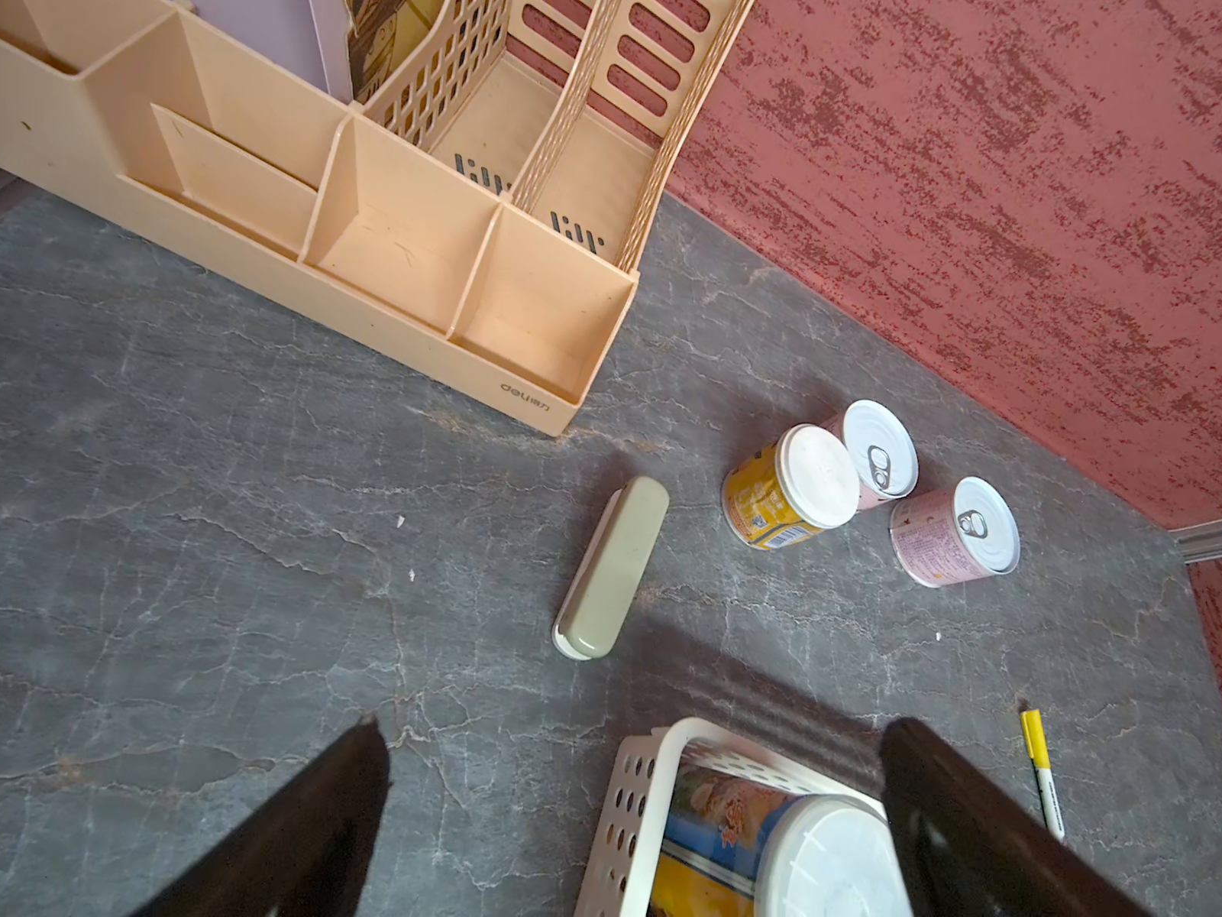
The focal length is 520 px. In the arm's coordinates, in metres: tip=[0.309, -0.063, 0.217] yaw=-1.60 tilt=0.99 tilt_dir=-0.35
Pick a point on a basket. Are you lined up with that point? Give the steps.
Basket: pixel (708, 737)
Where the gripper would land if it went straight down: (460, 728)
Error right in the image ≈ 0.096 m
Error up in the image ≈ -0.003 m
Image right, in the arm's axes = (cos(yaw), sin(yaw)) = (cos(-1.60), sin(-1.60)) = (-0.029, -1.000)
Image up, in the arm's axes = (-sin(yaw), cos(yaw)) = (1.000, -0.029)
Move = error right × image right + error up × image up = 0.096 × (-0.029, -1.000) + (-0.003) × (1.000, -0.029) = (-0.006, -0.096) m
Target = tip + move = (0.309, -0.063) + (-0.006, -0.096) = (0.303, -0.159) m
Distance to move = √((-0.006)² + (-0.096)²) = 0.096 m
Lined up (within 0.02 m)? 0.096 ≥ 0.02, so no
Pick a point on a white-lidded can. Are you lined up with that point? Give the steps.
White-lidded can: pixel (952, 529)
Where the gripper would land if it went straight down: (460, 728)
Error right in the image ≈ 0.346 m
Error up in the image ≈ 0.128 m
Image right, in the arm's axes = (cos(yaw), sin(yaw)) = (cos(-1.60), sin(-1.60)) = (-0.029, -1.000)
Image up, in the arm's axes = (-sin(yaw), cos(yaw)) = (1.000, -0.029)
Move = error right × image right + error up × image up = 0.346 × (-0.029, -1.000) + 0.128 × (1.000, -0.029) = (0.118, -0.350) m
Target = tip + move = (0.309, -0.063) + (0.118, -0.350) = (0.427, -0.413) m
Distance to move = √(0.118² + (-0.350)²) = 0.369 m
Lined up (within 0.02 m)? 0.369 ≥ 0.02, so no
